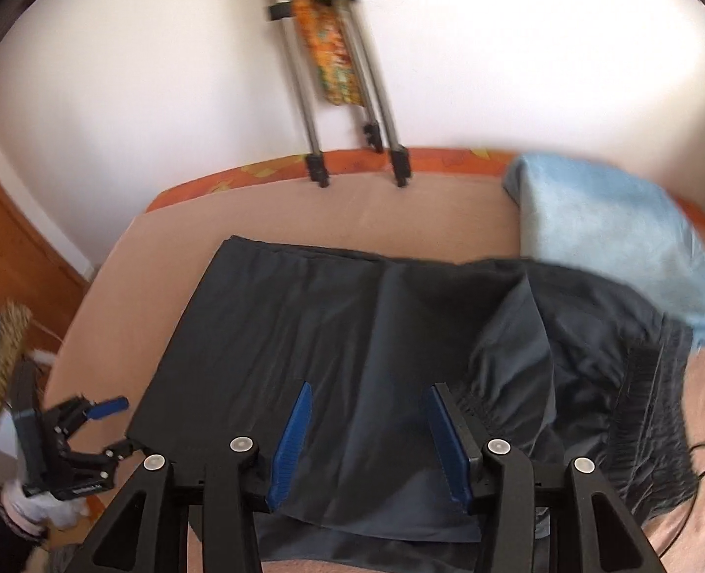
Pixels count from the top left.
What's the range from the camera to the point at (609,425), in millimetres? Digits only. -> 127
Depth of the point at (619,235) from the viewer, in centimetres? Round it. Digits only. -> 21
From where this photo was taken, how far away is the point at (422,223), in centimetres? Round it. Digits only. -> 31
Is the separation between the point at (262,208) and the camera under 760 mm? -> yes
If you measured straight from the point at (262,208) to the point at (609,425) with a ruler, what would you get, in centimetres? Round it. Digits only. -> 45
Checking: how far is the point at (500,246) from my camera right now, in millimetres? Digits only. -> 272
